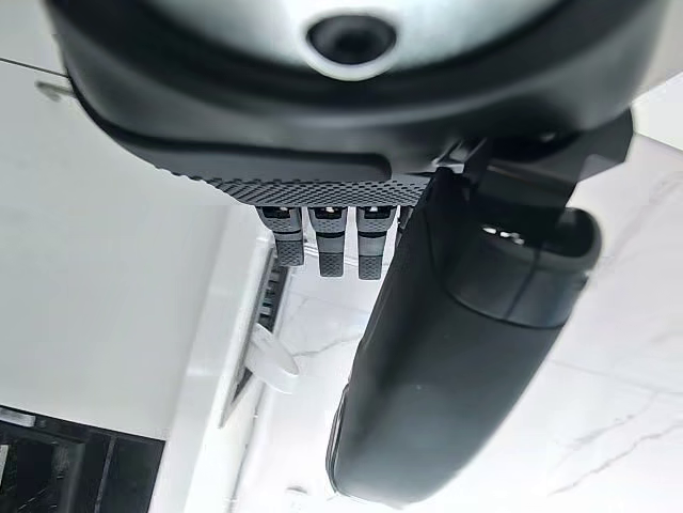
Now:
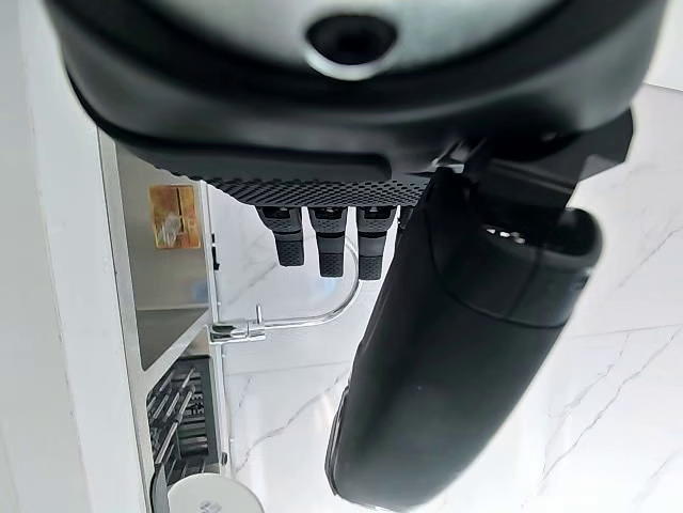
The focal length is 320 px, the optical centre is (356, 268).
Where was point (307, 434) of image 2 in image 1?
[328, 371]
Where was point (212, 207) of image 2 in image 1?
hidden
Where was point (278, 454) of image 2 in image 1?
[299, 377]
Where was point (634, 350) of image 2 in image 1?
[659, 409]
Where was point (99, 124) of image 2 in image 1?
on the gripper
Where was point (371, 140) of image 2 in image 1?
on the gripper
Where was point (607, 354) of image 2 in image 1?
[630, 403]
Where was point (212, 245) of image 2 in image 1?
hidden
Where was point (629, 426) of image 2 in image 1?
[637, 489]
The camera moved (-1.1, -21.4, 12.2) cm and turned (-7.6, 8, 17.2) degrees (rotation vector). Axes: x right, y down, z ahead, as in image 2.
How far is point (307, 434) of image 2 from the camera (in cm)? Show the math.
In image 1: (328, 371)
Lens distortion: small
Without the rotation = (328, 371) rotated by (7.6, -8, -17.2) degrees = (310, 338)
Parallax in y = 338 - 434 = -96 px
Pixels from centre = 338 - 268 = 70 px
Depth = (focal length × move down - pixels from centre × move ahead) / parallax = (320 × (-21.4) - 70 × 12.2) / (-96) = (-6848 - 854) / (-96) = -7702 / (-96) = 80.2 cm
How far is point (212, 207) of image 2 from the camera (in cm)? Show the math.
In image 1: hidden, so can't triangulate
Depth by eye ≈ 68.0 cm
